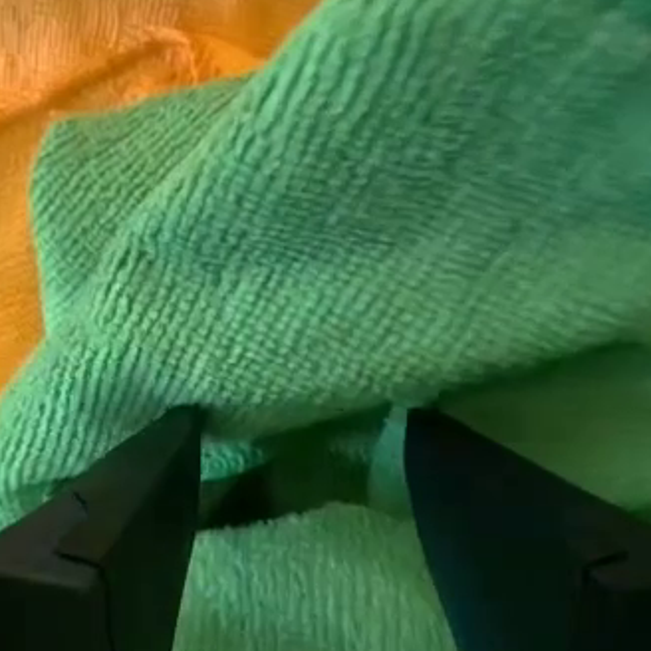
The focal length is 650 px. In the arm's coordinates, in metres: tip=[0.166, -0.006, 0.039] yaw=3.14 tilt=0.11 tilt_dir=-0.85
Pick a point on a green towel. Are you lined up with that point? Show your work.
Green towel: pixel (522, 157)
Going straight down, the gripper lands at: (312, 437)
Error right in the image ≈ 0.028 m
Error up in the image ≈ 0.047 m
Image right, in the arm's axes = (cos(yaw), sin(yaw)) = (cos(3.14), sin(3.14)) = (-1.000, 0.002)
Image up, in the arm's axes = (-sin(yaw), cos(yaw)) = (-0.002, -1.000)
Move = error right · image right + error up · image up = 0.028 · (-1.000, 0.002) + 0.047 · (-0.002, -1.000) = (-0.028, -0.047) m
New position = tip + move = (0.166, -0.006) + (-0.028, -0.047) = (0.138, -0.053) m
Length of the move = √((-0.028)² + (-0.047)²) = 0.055 m
Lined up (within 0.02 m)? 0.055 ≥ 0.02, so no
